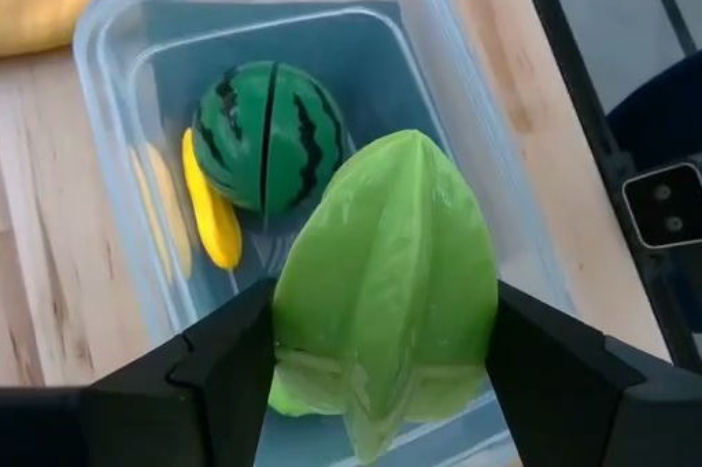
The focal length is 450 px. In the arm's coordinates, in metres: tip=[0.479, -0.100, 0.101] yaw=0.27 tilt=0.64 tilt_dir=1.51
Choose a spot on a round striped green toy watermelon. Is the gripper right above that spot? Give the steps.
Round striped green toy watermelon: pixel (268, 119)
Spot straight below the gripper: (387, 302)
Error right in the image: about -0.029 m
Error up in the image: about 0.067 m
Image right, in the arm's axes = (cos(yaw), sin(yaw)) = (cos(0.27), sin(0.27)) = (0.964, 0.267)
Image up, in the arm's axes = (-sin(yaw), cos(yaw)) = (-0.267, 0.964)
Move = error right * image right + error up * image up = -0.029 * (0.964, 0.267) + 0.067 * (-0.267, 0.964) = (-0.046, 0.057) m
New position = tip + move = (0.479, -0.100) + (-0.046, 0.057) = (0.433, -0.043) m
Distance to move = sqrt((-0.046)^2 + 0.057^2) = 0.073 m
Lined up (within 0.02 m)? 0.073 >= 0.02, so no
